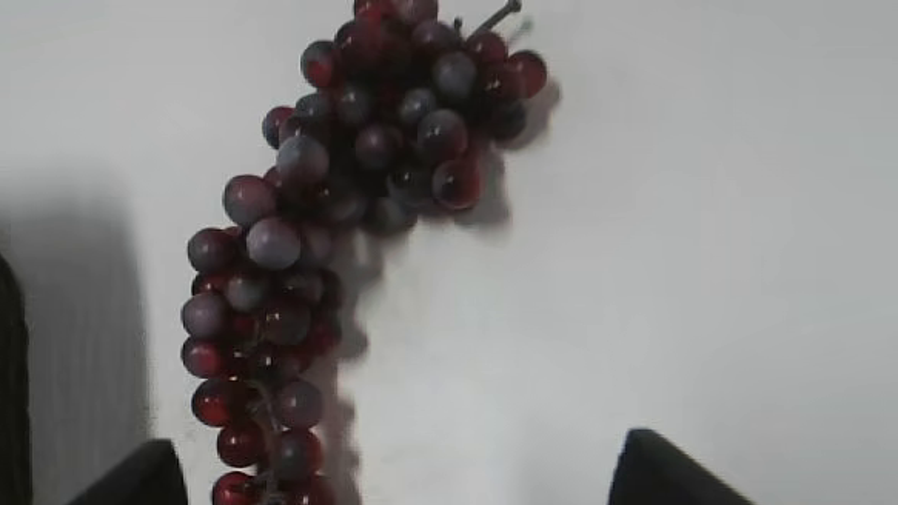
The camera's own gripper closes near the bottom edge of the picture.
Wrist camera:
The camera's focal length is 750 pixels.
Sideways adjustment for the grape at (x=273, y=242)? Report lengths in centimetres. Tell me briefly.
=> 3.8 centimeters to the left.
Along the gripper's pointing direction, how far is the fingertip plane from the grape at (x=273, y=242)? Report lengths in centimetres. Tell me briefly.
=> Approximately 13.5 centimeters.
